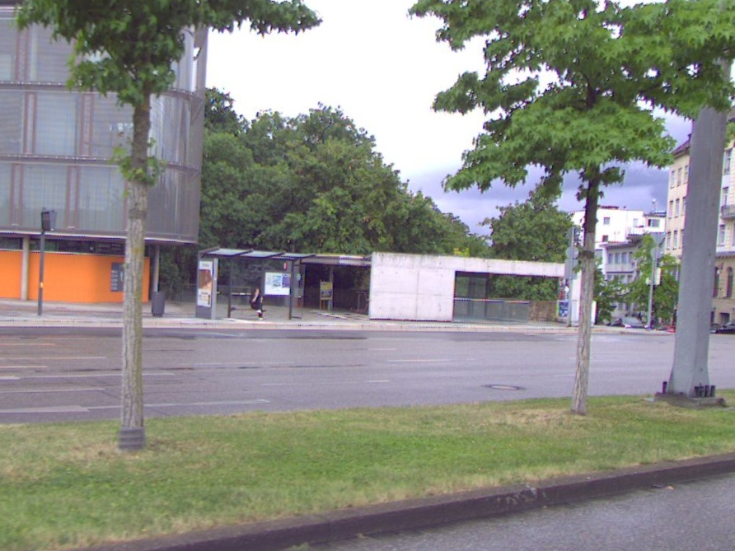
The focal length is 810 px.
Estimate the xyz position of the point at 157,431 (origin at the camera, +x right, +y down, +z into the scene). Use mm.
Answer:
(-1954, 1411, 7366)

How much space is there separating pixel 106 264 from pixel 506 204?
32.0m

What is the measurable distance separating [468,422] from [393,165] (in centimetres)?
3791

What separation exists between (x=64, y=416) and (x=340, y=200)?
1716 inches

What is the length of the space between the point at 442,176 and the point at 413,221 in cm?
3772

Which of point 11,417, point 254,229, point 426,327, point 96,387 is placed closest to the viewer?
point 11,417

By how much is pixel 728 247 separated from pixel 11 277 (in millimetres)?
65591

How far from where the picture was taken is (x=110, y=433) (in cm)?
714

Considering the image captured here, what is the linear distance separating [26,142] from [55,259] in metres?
5.49

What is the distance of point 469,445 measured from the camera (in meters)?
7.66

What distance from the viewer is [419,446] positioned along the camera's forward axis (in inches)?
298

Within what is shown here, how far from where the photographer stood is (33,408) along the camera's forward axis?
980 cm

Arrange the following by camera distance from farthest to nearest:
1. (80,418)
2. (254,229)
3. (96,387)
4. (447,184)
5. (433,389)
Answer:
(254,229) > (433,389) > (96,387) > (447,184) > (80,418)

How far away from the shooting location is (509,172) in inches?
401

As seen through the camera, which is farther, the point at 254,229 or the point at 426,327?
the point at 254,229

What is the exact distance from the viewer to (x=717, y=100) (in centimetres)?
1012

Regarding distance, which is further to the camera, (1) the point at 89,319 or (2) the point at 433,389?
(1) the point at 89,319

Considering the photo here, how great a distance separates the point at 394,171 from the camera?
1879 inches

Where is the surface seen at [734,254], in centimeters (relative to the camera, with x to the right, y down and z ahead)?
(3230, -179, 8090)

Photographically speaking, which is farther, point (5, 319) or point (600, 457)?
point (5, 319)

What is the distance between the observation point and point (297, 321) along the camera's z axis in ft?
103

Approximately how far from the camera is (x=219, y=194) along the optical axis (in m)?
49.3

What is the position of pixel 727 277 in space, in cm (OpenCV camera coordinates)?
(3209, 34, 8187)
